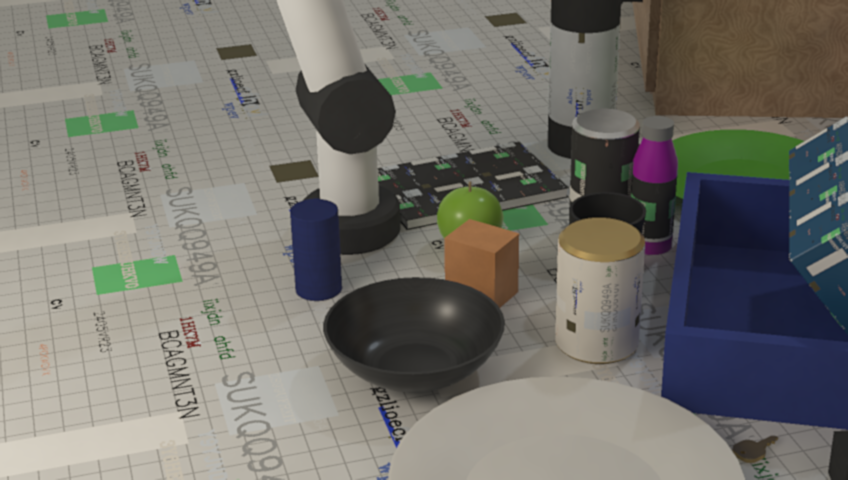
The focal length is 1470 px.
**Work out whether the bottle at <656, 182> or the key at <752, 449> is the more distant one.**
the bottle

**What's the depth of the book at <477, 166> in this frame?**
161 cm

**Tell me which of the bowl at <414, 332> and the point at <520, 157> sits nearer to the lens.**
the bowl at <414, 332>

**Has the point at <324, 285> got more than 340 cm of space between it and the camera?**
no

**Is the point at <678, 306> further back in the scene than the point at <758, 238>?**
no

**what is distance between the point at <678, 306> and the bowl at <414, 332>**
24 cm

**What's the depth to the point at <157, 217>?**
154 cm

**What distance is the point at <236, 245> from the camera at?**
149 cm

